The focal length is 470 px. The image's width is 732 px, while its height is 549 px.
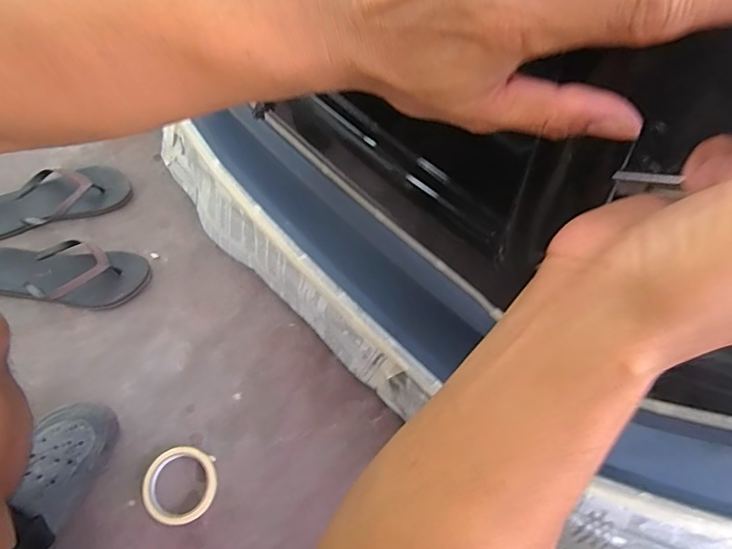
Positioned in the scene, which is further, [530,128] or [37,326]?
[37,326]

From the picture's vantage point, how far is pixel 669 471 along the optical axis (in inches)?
20.14

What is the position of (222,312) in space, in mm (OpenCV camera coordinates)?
(-237, 62, 754)

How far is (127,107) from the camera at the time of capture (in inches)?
8.75

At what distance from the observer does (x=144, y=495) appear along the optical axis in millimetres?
617

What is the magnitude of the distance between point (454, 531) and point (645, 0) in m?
0.192

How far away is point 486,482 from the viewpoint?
18.7 centimetres

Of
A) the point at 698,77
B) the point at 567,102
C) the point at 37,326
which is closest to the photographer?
the point at 567,102

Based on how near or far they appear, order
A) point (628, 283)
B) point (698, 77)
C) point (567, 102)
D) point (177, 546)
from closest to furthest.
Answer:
point (628, 283)
point (567, 102)
point (698, 77)
point (177, 546)

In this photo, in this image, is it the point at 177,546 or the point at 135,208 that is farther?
the point at 135,208

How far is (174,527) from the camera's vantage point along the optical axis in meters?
0.618

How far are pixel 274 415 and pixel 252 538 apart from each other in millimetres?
163

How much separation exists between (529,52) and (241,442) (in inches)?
25.34

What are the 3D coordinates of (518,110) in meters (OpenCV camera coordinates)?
(0.061, -0.066, 0.199)

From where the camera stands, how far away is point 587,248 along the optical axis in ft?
0.610

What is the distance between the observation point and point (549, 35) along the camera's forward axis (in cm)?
17.1

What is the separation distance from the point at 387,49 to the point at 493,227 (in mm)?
163

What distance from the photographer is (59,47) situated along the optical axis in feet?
0.613

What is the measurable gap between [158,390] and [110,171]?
419 mm

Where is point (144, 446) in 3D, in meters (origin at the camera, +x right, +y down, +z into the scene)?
(-0.319, 0.247, 0.650)

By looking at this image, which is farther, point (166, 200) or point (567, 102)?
point (166, 200)

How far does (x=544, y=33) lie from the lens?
0.171 meters

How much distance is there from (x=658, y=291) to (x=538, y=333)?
43mm
